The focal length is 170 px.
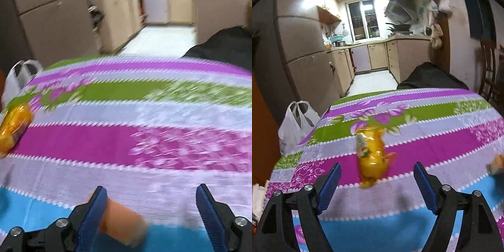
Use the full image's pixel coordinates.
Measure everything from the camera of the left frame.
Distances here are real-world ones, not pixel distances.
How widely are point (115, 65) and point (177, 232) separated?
0.343 metres

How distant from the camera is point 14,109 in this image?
10.28 inches

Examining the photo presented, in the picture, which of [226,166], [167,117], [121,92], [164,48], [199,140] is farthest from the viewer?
[164,48]

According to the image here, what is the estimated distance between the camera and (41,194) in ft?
0.590

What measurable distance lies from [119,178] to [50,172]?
0.314 ft

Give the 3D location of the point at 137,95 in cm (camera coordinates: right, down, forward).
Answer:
(1.8, -4.9, 27.0)

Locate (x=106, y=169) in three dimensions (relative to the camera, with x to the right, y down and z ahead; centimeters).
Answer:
(-2.2, 4.8, 18.6)

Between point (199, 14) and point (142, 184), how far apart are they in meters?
1.492

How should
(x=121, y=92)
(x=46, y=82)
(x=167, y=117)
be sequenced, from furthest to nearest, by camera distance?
(x=46, y=82) → (x=121, y=92) → (x=167, y=117)

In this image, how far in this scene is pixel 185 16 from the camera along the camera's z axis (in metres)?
2.286

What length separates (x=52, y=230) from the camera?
0.215ft

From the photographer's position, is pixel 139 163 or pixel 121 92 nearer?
pixel 139 163

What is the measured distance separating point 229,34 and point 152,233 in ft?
4.371

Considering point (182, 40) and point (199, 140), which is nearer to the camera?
point (199, 140)

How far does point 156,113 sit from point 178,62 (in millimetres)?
168

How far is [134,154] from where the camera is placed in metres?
0.193

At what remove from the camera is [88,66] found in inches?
15.59

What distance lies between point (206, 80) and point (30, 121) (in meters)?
0.333

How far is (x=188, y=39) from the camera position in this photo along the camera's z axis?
193.4 cm

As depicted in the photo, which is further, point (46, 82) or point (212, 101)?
point (46, 82)

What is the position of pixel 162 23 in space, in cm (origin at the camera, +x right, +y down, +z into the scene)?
(55.6, -181.4, 253.6)

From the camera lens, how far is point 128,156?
19.2cm

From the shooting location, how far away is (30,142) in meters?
0.250
